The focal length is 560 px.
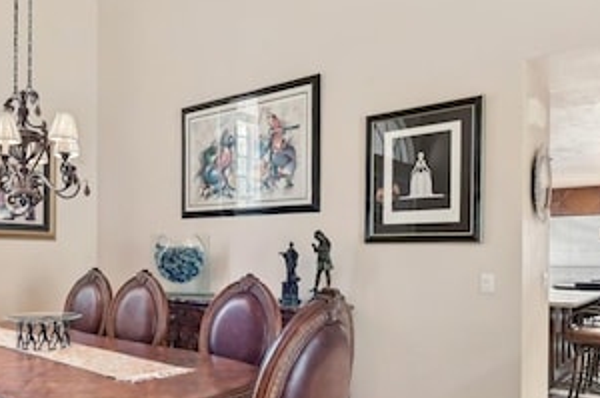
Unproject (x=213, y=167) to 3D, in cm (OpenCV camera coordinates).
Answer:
(-74, -26, 463)

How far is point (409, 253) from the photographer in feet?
12.2

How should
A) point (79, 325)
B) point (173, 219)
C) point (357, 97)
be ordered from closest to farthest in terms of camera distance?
point (79, 325) < point (357, 97) < point (173, 219)

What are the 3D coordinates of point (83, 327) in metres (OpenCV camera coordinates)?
(-1.32, 0.78, 3.20)

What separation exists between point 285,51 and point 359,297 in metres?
1.86

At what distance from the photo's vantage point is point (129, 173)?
520 cm

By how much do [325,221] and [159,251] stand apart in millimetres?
1501

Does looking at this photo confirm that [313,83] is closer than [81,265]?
Yes

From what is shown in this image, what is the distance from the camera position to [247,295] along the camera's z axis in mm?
2592

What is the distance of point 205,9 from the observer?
481 centimetres

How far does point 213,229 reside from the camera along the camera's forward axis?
457 cm

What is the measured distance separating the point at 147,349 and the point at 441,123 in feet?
7.19

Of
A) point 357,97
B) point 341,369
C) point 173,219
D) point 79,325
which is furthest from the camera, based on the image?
point 173,219

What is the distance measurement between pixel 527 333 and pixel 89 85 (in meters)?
4.36

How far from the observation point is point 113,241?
524cm

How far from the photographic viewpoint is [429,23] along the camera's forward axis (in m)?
3.77

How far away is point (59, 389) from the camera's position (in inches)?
68.4

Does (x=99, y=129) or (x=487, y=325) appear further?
(x=99, y=129)

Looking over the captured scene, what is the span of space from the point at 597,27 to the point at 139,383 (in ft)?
9.43

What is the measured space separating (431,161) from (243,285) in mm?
1581

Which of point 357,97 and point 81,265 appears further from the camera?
point 81,265

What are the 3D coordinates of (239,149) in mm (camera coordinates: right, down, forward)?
(-508, -382, 4490)

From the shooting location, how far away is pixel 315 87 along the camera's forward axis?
4137 millimetres
